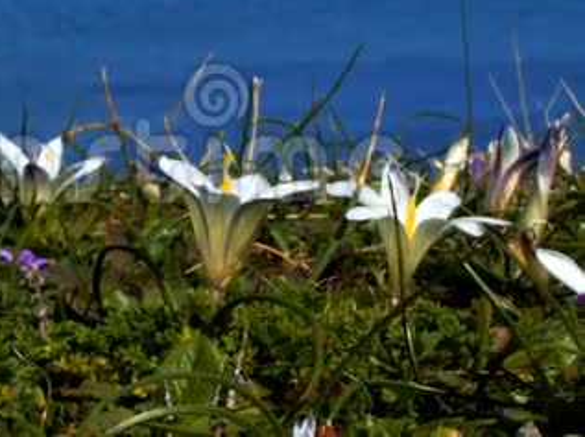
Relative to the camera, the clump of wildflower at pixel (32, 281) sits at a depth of 62.3 cm.
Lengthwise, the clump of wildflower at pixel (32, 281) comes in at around 2.2 cm.
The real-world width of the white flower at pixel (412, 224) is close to 4.2 cm.
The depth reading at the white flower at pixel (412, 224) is 60.4 cm.
